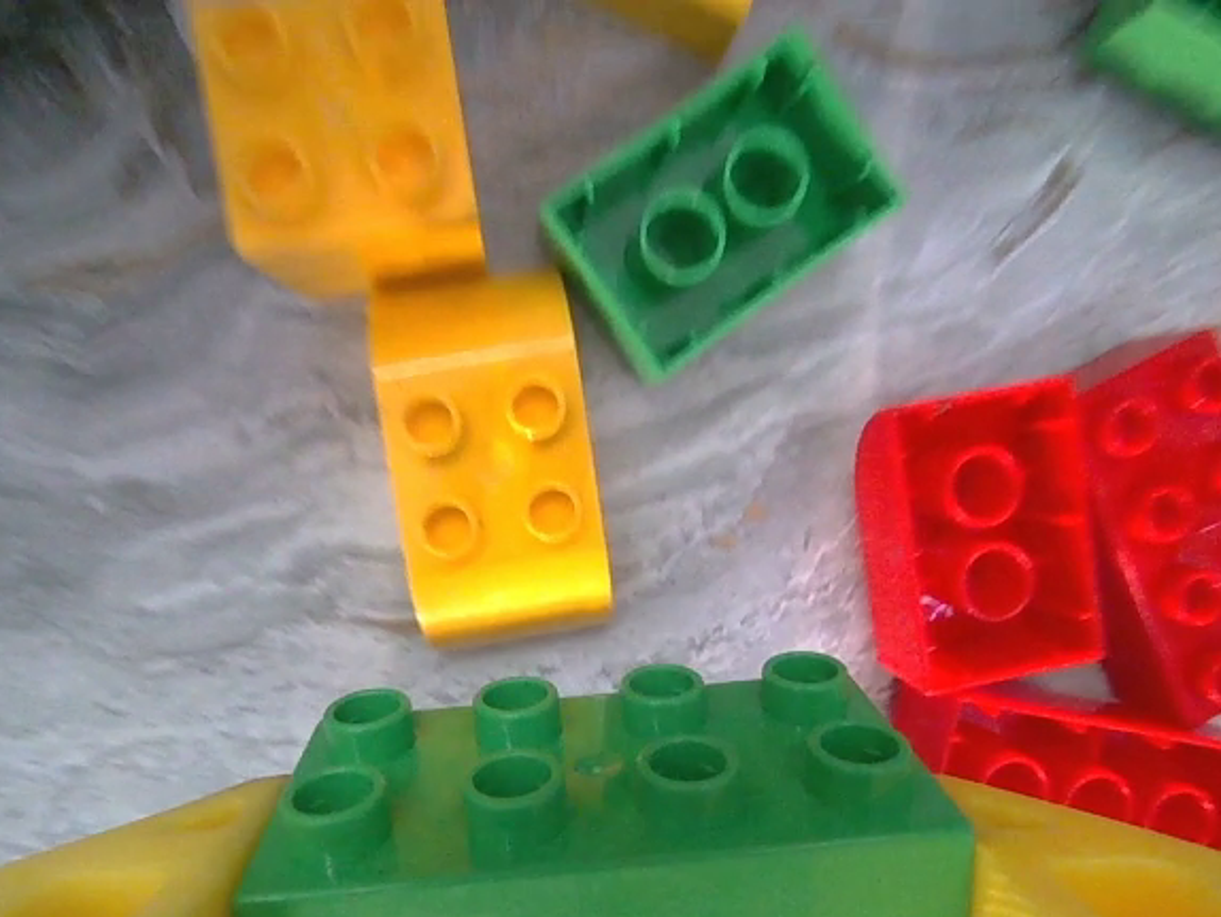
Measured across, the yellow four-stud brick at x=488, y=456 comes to 3cm.
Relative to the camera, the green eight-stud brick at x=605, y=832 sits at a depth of 8cm.
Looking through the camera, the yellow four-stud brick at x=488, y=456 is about 13cm away.
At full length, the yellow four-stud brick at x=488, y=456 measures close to 6cm.
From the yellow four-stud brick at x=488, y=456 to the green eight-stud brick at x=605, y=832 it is 7cm.
